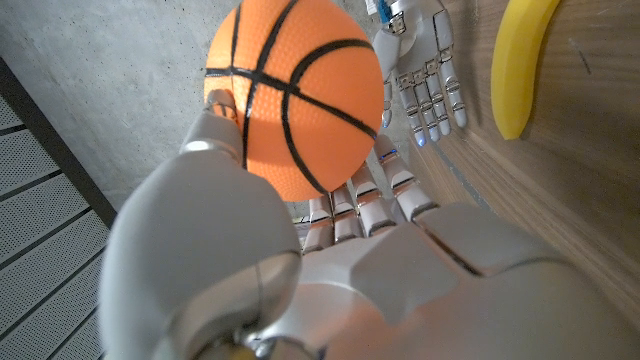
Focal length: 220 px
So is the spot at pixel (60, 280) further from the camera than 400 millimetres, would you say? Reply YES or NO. YES
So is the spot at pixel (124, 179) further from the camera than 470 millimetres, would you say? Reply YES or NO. YES
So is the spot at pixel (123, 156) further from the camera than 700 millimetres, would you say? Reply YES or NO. YES
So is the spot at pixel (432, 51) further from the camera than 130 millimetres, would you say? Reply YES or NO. YES
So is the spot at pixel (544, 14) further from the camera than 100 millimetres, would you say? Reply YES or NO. YES
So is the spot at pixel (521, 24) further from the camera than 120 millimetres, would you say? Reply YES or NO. YES
